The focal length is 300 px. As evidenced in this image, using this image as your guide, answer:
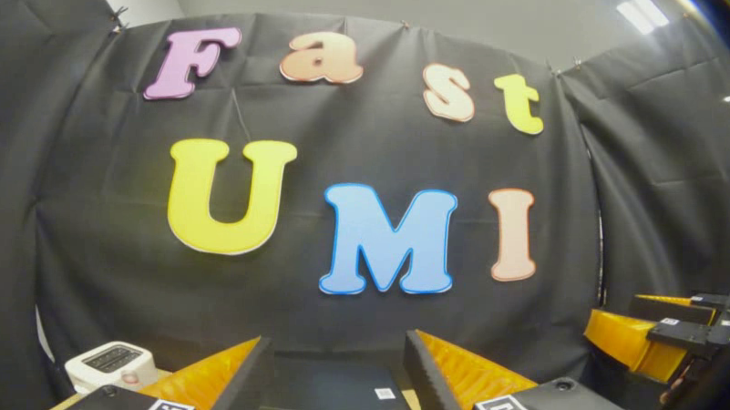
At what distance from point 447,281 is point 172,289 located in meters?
0.744

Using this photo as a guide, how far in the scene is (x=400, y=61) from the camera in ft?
2.929

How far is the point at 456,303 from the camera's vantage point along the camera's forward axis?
0.758m

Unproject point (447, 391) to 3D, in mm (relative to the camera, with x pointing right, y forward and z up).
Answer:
(34, 86, -79)

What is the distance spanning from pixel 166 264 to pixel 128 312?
222 millimetres

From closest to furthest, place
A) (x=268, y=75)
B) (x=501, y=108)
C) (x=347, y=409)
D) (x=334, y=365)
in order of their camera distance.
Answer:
(x=347, y=409)
(x=334, y=365)
(x=268, y=75)
(x=501, y=108)

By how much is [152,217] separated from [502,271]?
1.026 meters

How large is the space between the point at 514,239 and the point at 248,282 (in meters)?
0.786

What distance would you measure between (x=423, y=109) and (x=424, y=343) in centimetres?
85.7

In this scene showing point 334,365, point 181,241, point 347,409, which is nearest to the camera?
point 347,409

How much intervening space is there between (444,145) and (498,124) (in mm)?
266

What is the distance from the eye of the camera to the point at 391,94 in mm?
853

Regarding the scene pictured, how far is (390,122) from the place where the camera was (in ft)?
2.724

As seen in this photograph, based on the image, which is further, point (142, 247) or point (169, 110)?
point (169, 110)

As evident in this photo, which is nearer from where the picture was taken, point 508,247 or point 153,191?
point 153,191

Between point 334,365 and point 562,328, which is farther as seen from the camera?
point 562,328

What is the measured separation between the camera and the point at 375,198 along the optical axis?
77.0 cm

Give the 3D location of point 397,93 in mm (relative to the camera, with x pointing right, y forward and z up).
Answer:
(111, 858, 399)

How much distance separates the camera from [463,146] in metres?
0.865

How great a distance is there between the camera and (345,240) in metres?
0.732

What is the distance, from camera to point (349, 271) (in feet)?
2.360

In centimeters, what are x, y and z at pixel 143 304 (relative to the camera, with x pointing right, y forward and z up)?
(-59.2, 57.8, -31.1)

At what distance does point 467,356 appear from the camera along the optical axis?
0.114 metres
